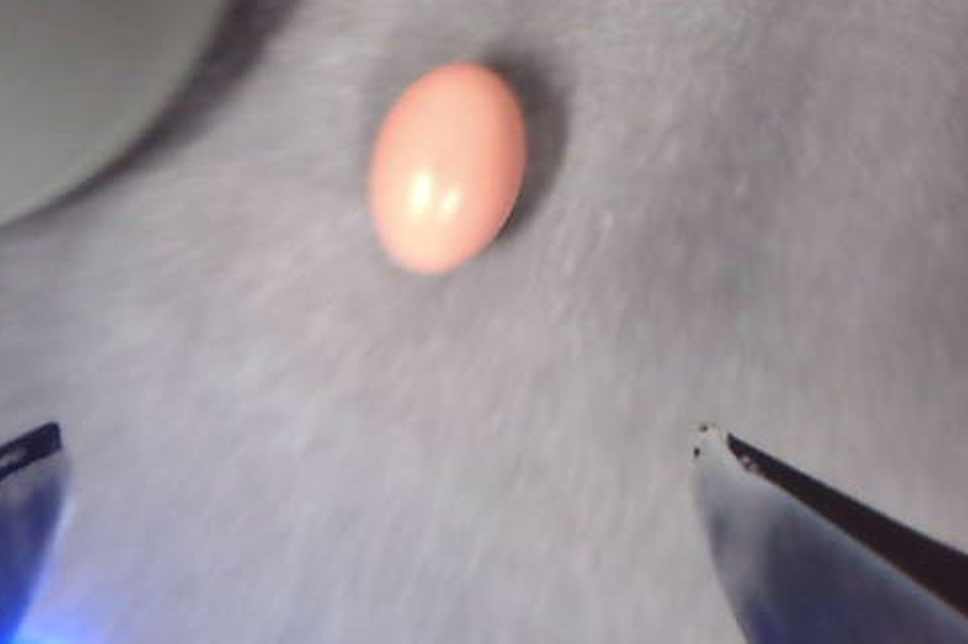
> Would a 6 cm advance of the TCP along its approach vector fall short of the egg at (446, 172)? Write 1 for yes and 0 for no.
1
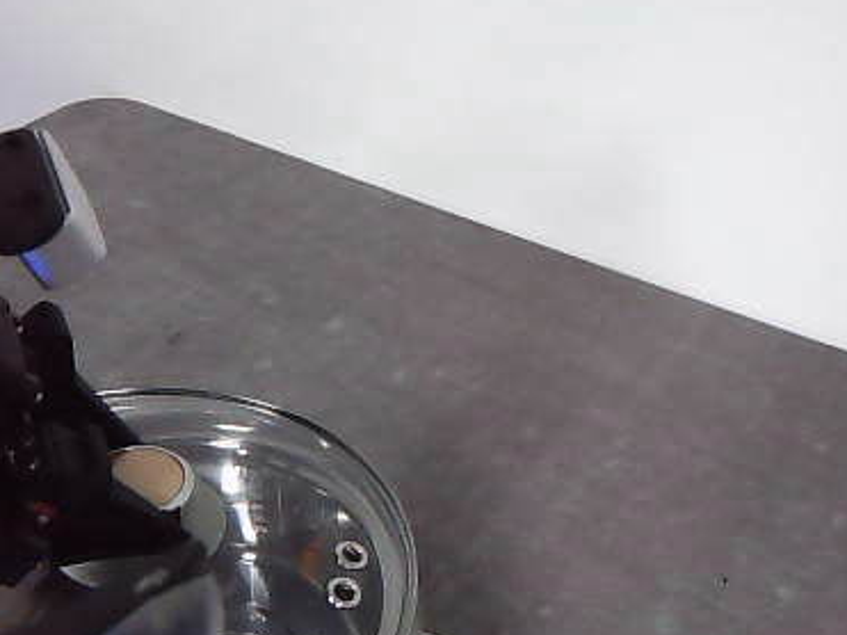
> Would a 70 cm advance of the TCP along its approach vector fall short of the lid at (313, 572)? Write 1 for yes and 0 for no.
0
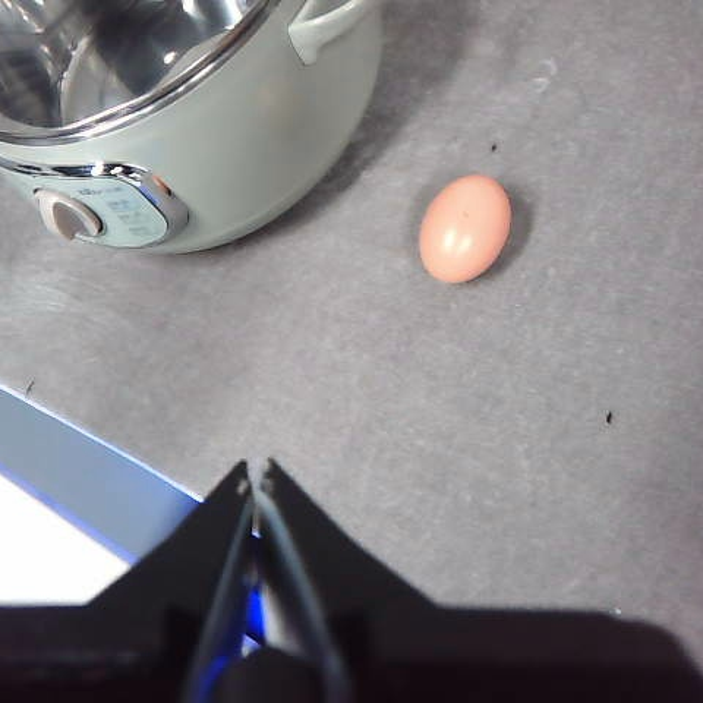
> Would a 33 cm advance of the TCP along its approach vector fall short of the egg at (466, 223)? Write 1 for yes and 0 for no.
0
